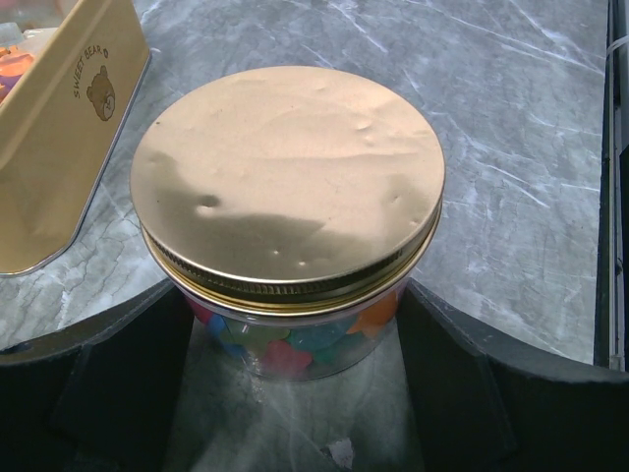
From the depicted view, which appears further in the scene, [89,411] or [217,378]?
[217,378]

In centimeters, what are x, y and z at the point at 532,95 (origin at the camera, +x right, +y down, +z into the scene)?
(13.6, -8.8, 23.6)

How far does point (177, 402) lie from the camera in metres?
0.129

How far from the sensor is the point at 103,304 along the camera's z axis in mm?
149

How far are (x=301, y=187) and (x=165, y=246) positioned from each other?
3.4cm

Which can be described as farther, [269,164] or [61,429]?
[269,164]

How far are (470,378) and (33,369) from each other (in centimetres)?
8.1

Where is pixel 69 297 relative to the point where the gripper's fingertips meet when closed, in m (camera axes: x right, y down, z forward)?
(-0.091, 0.006, 0.001)

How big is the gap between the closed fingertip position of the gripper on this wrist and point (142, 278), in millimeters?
64

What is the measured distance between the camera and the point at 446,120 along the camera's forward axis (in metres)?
0.219

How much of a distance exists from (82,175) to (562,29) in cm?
33.8

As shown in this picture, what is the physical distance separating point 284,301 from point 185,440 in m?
0.074

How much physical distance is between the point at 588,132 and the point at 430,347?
7.44 inches

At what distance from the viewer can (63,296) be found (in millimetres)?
151

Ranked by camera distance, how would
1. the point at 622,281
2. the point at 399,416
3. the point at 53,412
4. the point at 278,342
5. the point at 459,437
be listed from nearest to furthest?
1. the point at 53,412
2. the point at 459,437
3. the point at 278,342
4. the point at 399,416
5. the point at 622,281

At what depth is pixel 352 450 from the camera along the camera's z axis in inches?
4.81

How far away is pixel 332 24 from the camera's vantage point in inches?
11.12

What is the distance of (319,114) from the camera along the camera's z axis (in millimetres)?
109

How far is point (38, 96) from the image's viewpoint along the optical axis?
0.474 ft

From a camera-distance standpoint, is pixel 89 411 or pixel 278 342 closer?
pixel 89 411

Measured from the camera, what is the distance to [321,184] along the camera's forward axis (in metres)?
0.094

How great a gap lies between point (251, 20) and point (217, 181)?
24.0 cm

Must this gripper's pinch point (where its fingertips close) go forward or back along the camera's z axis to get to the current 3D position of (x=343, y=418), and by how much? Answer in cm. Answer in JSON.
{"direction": "back", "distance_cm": 2.2}

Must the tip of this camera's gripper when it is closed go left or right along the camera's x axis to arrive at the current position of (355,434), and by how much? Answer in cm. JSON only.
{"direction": "right", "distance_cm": 2.0}

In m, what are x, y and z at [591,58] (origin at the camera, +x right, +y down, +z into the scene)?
(0.192, -0.124, 0.262)

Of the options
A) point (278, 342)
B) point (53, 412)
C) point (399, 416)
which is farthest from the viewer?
point (399, 416)

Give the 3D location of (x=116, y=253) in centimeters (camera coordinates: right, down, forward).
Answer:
(-8.4, 0.6, 16.3)
